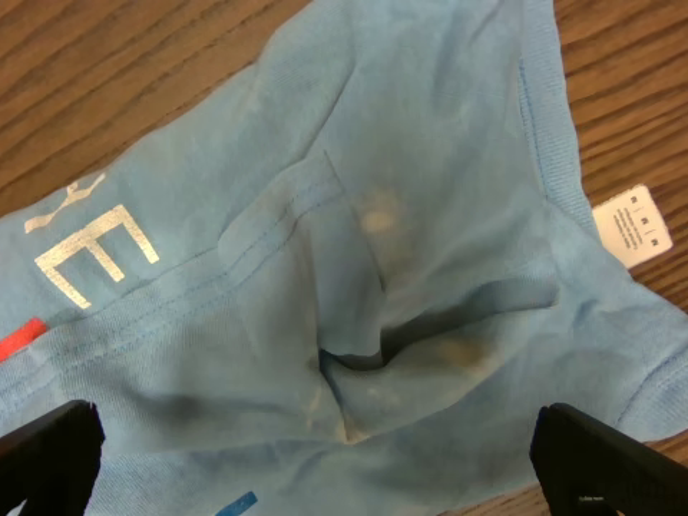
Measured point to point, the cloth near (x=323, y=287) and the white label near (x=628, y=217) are 11.6 centimeters apart.
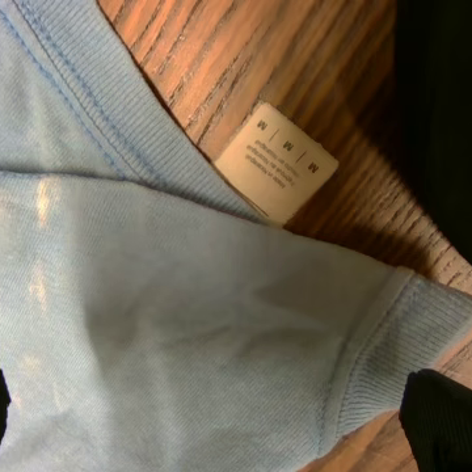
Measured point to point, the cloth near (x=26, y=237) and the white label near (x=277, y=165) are 8.0 centimeters apart.
